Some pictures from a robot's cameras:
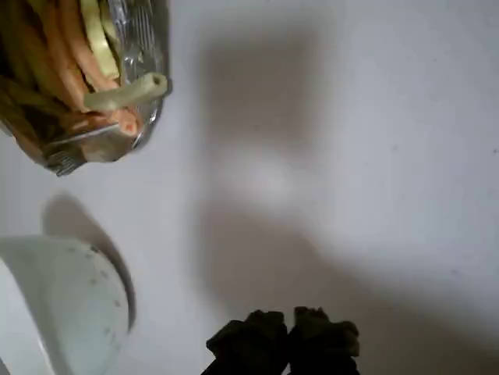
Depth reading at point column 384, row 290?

13.9 centimetres from the camera.

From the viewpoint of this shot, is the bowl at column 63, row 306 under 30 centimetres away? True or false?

True

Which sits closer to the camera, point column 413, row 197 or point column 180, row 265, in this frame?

Going with point column 413, row 197.

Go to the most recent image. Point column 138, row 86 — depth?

Somewhere near 15.2 centimetres.

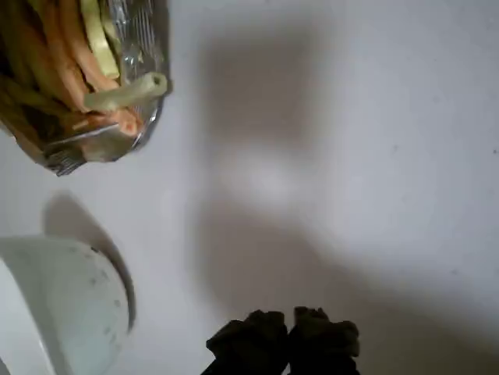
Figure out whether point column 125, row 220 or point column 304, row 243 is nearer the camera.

That's point column 304, row 243.

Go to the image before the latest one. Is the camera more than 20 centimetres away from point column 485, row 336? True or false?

False

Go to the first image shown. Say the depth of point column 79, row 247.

I'd estimate 19.5 centimetres.

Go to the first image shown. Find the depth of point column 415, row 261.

It's roughly 12.9 centimetres from the lens.

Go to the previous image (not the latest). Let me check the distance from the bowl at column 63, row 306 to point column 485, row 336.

My estimate is 16.6 centimetres.

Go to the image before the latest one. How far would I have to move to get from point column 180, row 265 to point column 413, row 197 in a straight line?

Roughly 12.0 centimetres in a straight line.

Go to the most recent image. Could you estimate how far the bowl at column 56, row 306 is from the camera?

I'd estimate 14.7 centimetres.

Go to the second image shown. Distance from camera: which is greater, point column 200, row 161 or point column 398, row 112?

Looks like point column 200, row 161.

